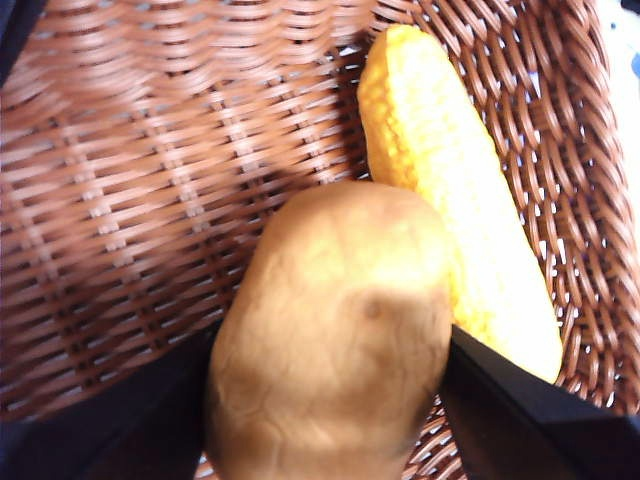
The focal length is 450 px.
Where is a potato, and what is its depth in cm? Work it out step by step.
Pixel: (336, 330)
Endpoints: (220, 328), (450, 334)
Size in the image = √((450 - 220)² + (334 - 328)²) = 230 px
Actual size ≈ 5.4 cm
Depth = focal length × actual size / size in the image = 450 × 5.4 / 230 = 10.6 cm
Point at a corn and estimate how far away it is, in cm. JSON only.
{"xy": [449, 200], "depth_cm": 15.7}
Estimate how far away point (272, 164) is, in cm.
17.3
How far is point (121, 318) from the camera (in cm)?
15.8
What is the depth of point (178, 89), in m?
0.159
